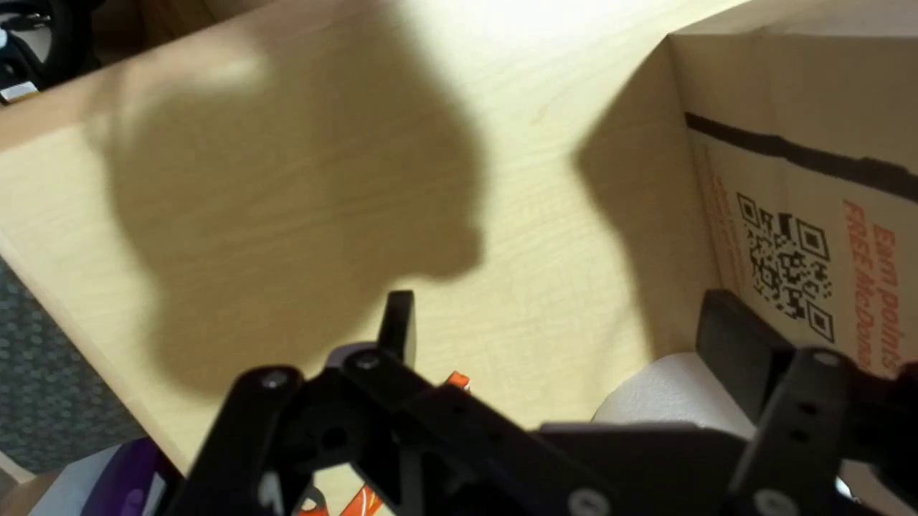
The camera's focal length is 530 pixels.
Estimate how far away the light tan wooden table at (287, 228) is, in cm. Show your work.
Physical span ≈ 51.9 cm
Endpoints: (9, 264), (693, 176)
Span in the image = √((693 - 9)² + (264 - 176)²) = 690 px
Distance from the camera = focal length × physical span / span in the image = 530 × 51.9 / 690 = 39.9 cm
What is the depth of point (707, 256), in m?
0.44
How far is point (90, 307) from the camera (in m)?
0.41
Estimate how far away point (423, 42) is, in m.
0.35
